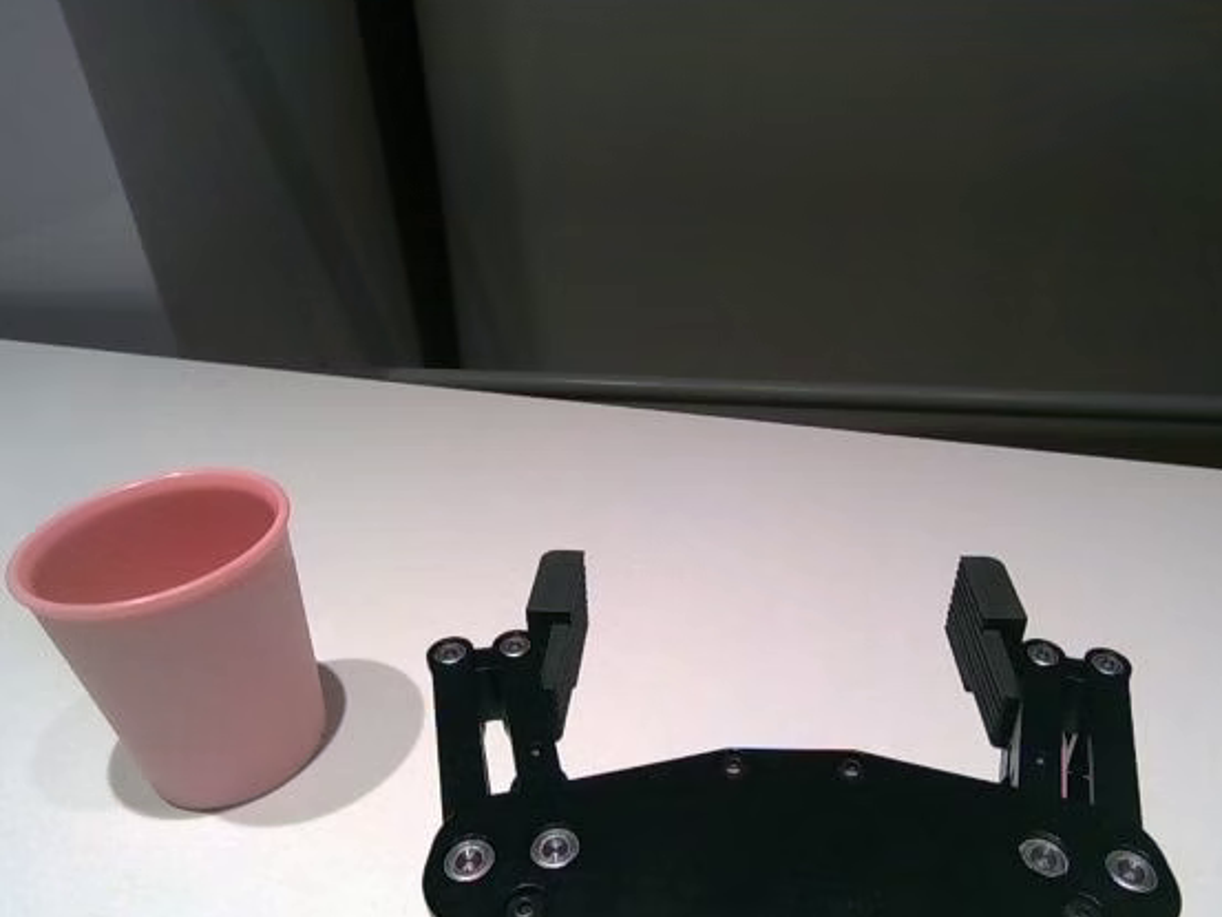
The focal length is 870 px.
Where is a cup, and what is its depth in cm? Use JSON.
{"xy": [180, 599], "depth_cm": 21.3}
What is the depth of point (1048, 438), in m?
0.90
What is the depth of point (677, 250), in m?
0.89
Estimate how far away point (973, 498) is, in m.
0.40
